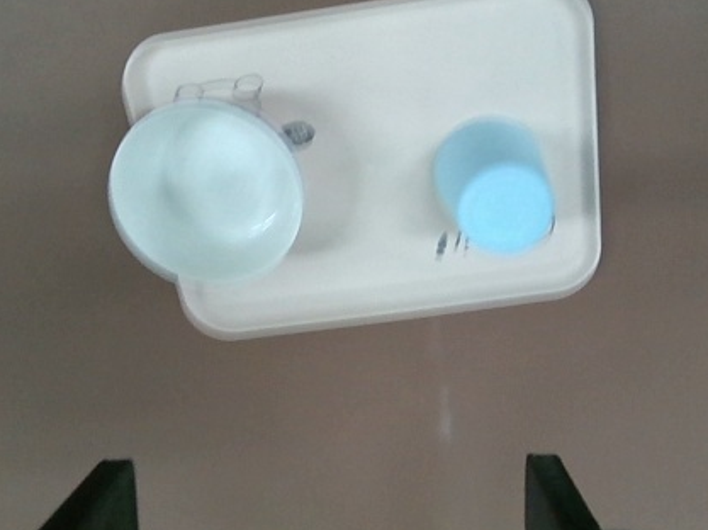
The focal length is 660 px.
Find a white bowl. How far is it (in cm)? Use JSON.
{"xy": [206, 182], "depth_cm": 44.4}
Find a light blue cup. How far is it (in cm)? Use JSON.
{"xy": [493, 182], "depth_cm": 36.5}
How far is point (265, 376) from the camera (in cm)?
51.8
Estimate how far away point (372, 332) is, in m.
0.502
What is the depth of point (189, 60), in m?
0.431
